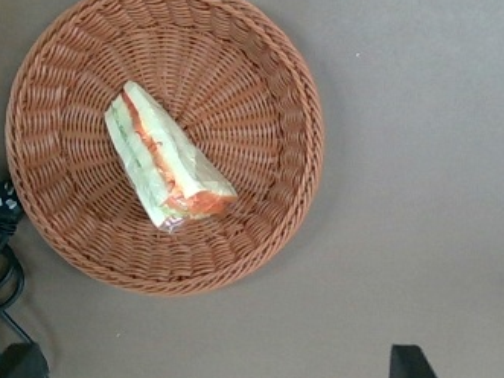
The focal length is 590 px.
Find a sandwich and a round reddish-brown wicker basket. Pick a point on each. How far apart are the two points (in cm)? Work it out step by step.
Sandwich: pixel (163, 157), depth: about 49.8 cm
Round reddish-brown wicker basket: pixel (63, 96), depth: about 57.3 cm
Offset across the image: about 12.6 cm
Depth offset = 57.3 - 49.8 = 7.5 cm
Distance = sqrt(offset across the image^2 + depth offset^2) = sqrt(12.6^2 + 7.5^2) = 14.7 cm
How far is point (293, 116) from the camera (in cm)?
55.7
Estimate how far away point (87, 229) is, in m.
0.580
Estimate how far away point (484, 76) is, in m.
0.590
